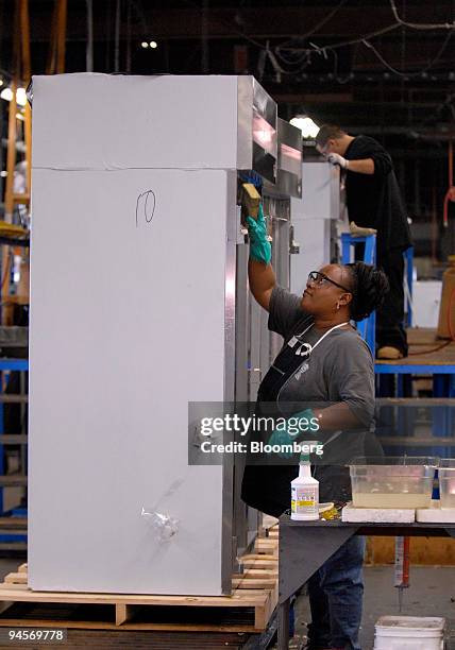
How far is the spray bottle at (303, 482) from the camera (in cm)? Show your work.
Edge pixels: (306, 442), (306, 521)
True size ≈ 31.5 cm
Size in pixels = 521 − 442 = 79 px
Focal length ≈ 1080 px
Depth = focal length × true size / size in pixels = 1080 × 31.5 / 79 = 430.6 cm
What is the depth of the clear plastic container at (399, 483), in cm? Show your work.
Edge pixels: (350, 481), (433, 483)
True size ≈ 33.6 cm
Size in pixels = √((433 − 350)² + (483 − 481)²) = 83 px
Depth = focal length × true size / size in pixels = 1080 × 33.6 / 83 = 437.2 cm
